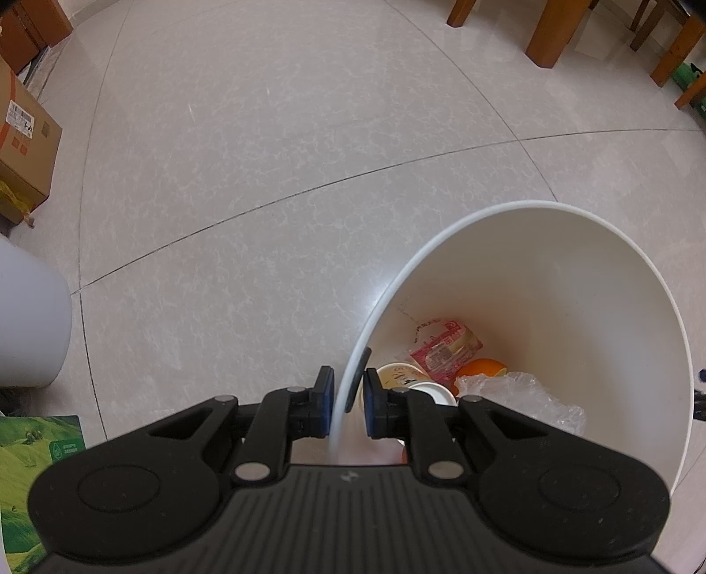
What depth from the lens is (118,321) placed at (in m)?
0.393

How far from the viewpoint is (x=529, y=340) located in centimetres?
28.8

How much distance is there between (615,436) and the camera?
182 mm

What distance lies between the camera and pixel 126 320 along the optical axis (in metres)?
0.394

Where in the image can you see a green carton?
(40, 446)

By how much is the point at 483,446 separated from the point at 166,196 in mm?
519

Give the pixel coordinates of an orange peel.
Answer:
[480,367]

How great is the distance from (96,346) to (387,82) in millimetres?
638

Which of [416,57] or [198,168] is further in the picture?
[416,57]

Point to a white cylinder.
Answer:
(27, 322)

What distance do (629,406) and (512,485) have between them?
0.218m

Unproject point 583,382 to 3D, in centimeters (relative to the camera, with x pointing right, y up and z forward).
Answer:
(19.7, -6.8, 22.9)

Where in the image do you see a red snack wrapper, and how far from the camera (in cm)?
(442, 350), 35.4 cm

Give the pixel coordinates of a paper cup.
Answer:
(401, 375)

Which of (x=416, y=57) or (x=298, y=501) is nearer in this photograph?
(x=298, y=501)

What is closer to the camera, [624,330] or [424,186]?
[624,330]

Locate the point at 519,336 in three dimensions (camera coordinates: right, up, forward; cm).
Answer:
(16.2, -3.4, 29.7)

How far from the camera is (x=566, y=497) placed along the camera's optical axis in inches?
1.83

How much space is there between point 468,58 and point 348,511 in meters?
0.776

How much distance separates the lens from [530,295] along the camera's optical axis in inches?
9.50

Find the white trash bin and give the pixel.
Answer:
[573, 282]

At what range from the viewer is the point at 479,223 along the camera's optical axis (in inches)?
5.88

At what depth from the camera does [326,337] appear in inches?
15.76
